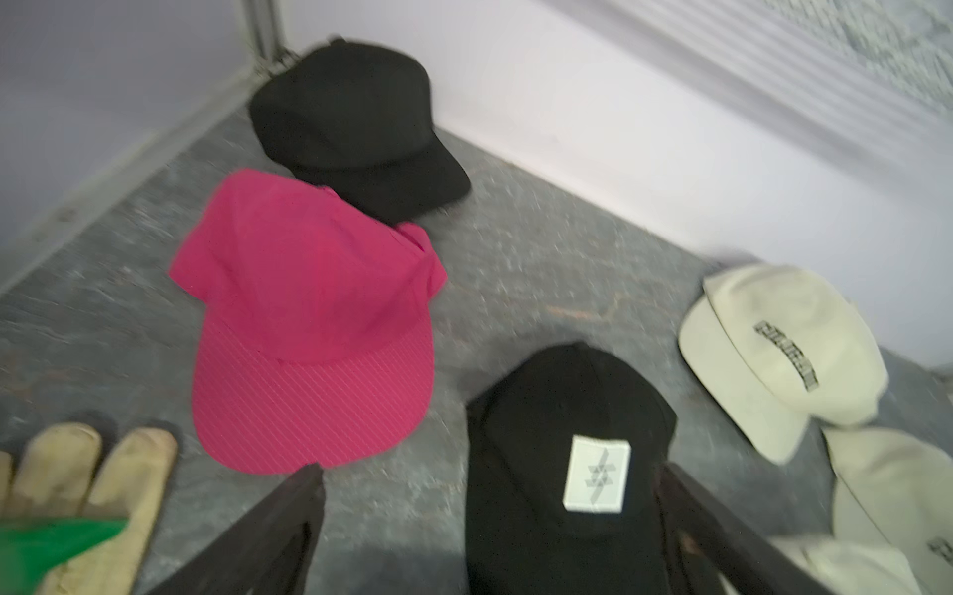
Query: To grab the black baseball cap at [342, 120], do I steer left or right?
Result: left
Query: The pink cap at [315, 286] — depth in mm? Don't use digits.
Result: two hundred sixty-three millimetres
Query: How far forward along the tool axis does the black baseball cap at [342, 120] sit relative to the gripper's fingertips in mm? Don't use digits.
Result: three hundred fifteen millimetres
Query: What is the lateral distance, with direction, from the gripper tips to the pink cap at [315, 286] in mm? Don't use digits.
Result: left: one hundred twenty-nine millimetres
